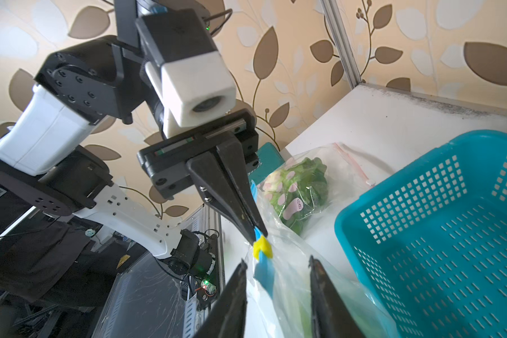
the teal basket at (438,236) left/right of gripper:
right
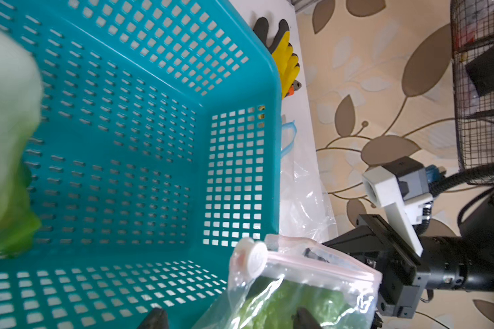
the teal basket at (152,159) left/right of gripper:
left
